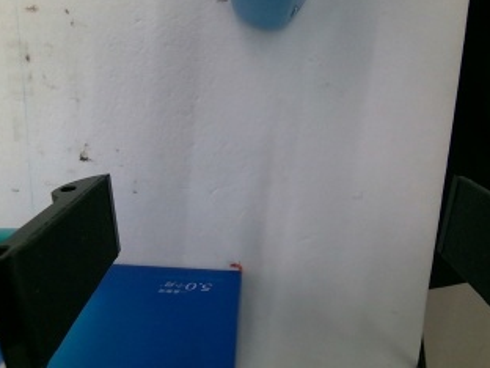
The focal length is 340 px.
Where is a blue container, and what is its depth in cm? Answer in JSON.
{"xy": [266, 8], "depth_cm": 19.0}
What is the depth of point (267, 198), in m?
0.24
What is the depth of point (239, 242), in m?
0.25
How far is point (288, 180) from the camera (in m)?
0.24
